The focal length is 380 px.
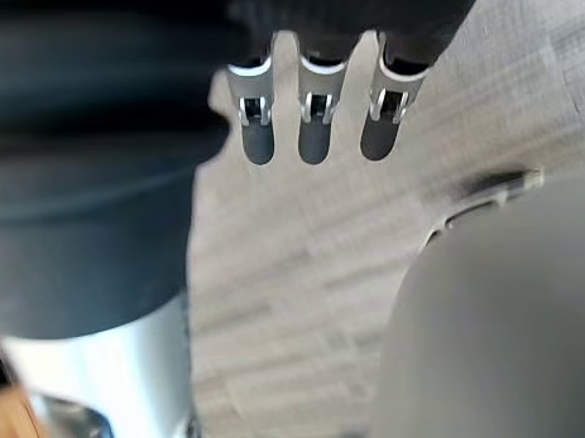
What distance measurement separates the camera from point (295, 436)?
0.824m

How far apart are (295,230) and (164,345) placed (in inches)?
25.63

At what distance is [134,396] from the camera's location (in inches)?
2.95

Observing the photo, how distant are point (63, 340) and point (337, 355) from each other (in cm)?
72.2

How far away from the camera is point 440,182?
0.583 metres

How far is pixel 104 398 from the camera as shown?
73 mm

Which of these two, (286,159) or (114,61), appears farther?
(286,159)

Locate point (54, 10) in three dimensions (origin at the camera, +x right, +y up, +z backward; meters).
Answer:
(-0.026, 0.023, -0.044)

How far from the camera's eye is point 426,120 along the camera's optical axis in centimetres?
58.5

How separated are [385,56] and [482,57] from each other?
0.507m

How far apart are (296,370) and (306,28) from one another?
805 mm

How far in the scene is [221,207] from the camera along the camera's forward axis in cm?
80.6

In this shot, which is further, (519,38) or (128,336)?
(519,38)

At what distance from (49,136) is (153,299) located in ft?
0.110

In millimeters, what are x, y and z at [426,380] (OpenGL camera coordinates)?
(56, -67, -154)

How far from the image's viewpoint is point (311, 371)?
0.773 metres

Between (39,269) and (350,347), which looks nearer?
(39,269)

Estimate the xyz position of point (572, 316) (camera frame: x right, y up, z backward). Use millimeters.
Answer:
(103, -36, -139)

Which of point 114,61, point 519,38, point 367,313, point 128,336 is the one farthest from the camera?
point 367,313

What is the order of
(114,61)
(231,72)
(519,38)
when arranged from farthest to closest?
(519,38) → (231,72) → (114,61)

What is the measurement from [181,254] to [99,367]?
2.7 cm

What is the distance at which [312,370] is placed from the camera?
77.0 centimetres

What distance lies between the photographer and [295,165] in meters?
0.703
